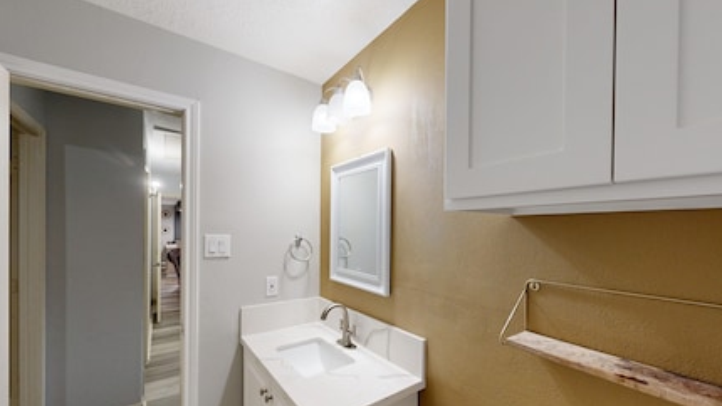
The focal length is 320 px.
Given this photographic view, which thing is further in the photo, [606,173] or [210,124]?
[210,124]

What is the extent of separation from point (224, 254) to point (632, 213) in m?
1.65

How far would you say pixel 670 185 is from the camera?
45 centimetres

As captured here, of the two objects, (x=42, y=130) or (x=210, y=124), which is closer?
(x=210, y=124)

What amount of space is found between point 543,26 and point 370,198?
1006 mm

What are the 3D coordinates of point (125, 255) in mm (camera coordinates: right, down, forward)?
(-1659, 394, 2318)

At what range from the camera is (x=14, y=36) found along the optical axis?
1.32 meters

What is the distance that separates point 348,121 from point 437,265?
925 mm

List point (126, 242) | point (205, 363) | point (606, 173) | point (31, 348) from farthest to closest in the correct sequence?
point (126, 242) → point (31, 348) → point (205, 363) → point (606, 173)

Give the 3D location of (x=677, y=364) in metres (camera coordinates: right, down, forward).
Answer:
(0.68, 0.35, 0.63)

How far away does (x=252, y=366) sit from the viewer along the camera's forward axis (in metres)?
1.51

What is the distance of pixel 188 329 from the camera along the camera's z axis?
157 centimetres

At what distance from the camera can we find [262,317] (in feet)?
5.67

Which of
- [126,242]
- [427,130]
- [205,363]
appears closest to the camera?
[427,130]

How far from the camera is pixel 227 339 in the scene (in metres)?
1.64

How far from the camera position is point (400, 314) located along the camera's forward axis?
134cm

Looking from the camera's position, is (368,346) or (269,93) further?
(269,93)

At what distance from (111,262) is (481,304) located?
244 cm

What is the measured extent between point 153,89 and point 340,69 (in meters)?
0.91

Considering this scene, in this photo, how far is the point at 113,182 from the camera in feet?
7.52

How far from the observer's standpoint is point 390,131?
57.0 inches

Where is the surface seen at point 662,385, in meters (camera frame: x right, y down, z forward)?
(0.60, 0.37, 0.58)

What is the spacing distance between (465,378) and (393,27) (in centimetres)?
144
